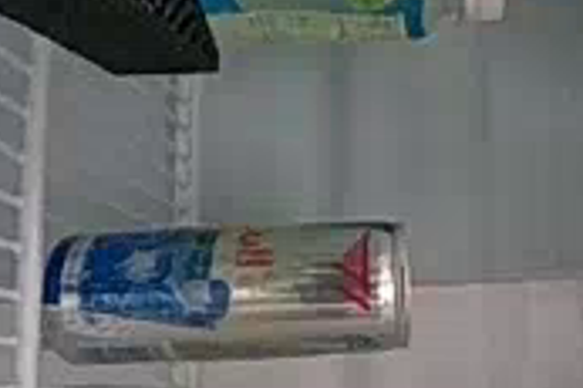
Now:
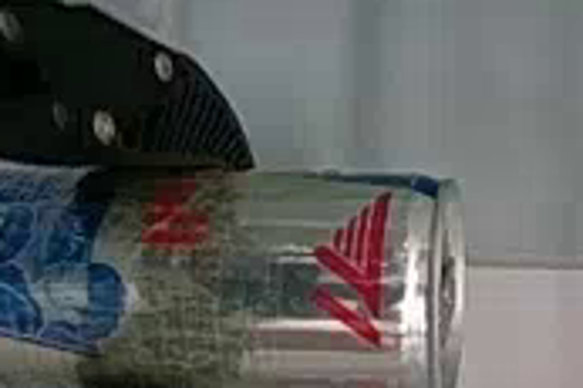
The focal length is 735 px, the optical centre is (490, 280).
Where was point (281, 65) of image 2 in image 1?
[279, 159]
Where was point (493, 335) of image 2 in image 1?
[442, 335]
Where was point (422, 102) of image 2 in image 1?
[381, 179]
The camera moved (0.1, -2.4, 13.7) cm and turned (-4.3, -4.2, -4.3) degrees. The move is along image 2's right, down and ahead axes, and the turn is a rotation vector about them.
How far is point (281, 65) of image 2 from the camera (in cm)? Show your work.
Same point in image 1: (279, 159)
Lens distortion: small
Without the rotation = (279, 159) rotated by (4.3, 4.2, 4.3) degrees = (345, 91)
Parallax in x = 345 − 281 = 64 px
Pixels from centre = 345 − 490 = -145 px
Depth = (focal length × move right − pixels from centre × move ahead) / parallax = (735 × 0.1 − (-145) × 13.7) / 64 = (73.5 − (-1986.5)) / 64 = 2060 / 64 = 32.2 cm
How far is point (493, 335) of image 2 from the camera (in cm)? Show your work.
Same point in image 1: (442, 335)
Lens distortion: small
Without the rotation = (442, 335) rotated by (4.3, 4.2, 4.3) degrees = (494, 278)
Parallax in y = 278 − 335 = -57 px
Pixels from centre = 278 − 280 = -2 px
Depth = (focal length × move down − pixels from centre × move ahead) / parallax = (735 × (-2.4) − (-2) × 13.7) / (-57) = (-1764 − (-27.4)) / (-57) = -1736.6 / (-57) = 30.5 cm
